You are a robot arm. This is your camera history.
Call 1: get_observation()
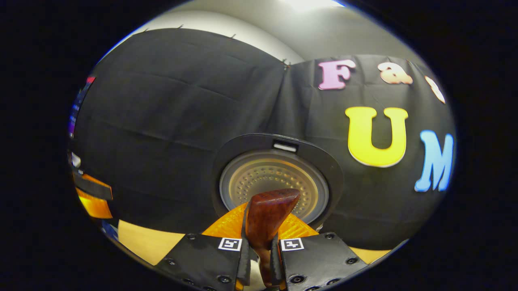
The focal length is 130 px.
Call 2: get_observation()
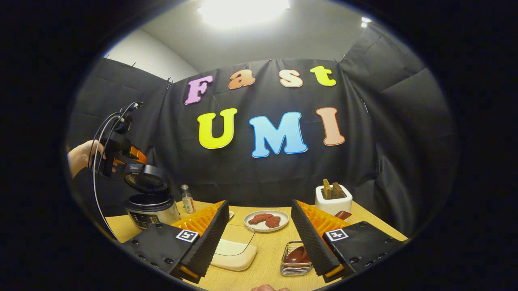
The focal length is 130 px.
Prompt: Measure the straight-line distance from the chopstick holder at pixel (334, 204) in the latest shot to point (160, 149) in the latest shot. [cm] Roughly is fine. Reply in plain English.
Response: Straight-line distance, the chopstick holder at pixel (334, 204) in the latest shot to point (160, 149) in the latest shot: 121 cm.

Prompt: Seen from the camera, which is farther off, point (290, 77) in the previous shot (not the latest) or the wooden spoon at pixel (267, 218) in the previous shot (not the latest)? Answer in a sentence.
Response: Comparing the wooden spoon at pixel (267, 218) in the previous shot (not the latest) and point (290, 77) in the previous shot (not the latest), the more distant object is point (290, 77) in the previous shot (not the latest).

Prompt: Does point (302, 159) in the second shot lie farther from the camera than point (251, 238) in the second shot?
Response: yes

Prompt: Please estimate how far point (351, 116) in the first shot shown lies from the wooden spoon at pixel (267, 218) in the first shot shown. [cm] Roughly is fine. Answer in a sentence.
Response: Measured in 3D, the distance from point (351, 116) in the first shot shown to the wooden spoon at pixel (267, 218) in the first shot shown is 63 cm.

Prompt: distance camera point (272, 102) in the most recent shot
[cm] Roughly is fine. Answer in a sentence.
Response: The picture puts point (272, 102) in the most recent shot at a depth of 86 cm.

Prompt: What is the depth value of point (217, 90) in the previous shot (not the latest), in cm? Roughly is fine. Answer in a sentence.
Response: Point (217, 90) in the previous shot (not the latest) sits 74 cm from the camera.

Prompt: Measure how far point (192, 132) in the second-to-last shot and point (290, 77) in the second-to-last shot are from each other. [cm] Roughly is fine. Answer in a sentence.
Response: A string stretched from point (192, 132) in the second-to-last shot to point (290, 77) in the second-to-last shot would measure 88 cm.

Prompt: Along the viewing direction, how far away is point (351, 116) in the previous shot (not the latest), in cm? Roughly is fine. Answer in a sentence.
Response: The z-distance from the camera to point (351, 116) in the previous shot (not the latest) is 48 cm.

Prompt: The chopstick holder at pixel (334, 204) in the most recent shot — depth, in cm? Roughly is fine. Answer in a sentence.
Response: The distance from the camera to the chopstick holder at pixel (334, 204) in the most recent shot is 32 cm.

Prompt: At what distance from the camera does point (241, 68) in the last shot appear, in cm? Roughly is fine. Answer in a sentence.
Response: The camera's distance to point (241, 68) in the last shot comes out to 93 cm.

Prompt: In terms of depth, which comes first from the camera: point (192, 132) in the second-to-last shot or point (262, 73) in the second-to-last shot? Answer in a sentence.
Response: In the comparison between point (192, 132) in the second-to-last shot and point (262, 73) in the second-to-last shot, the closer to the camera is point (192, 132) in the second-to-last shot.

